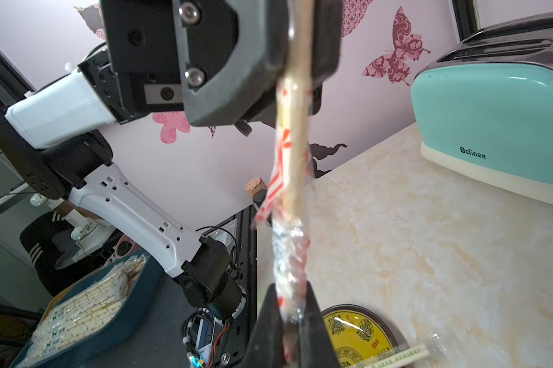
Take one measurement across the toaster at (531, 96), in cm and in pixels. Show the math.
True span ≈ 24.3 cm
Endpoints: (531, 16), (531, 198)
Apparent span = 198 - 16 = 182 px
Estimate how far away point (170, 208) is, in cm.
74.8
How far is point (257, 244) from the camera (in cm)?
60.8
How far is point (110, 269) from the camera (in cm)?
73.0
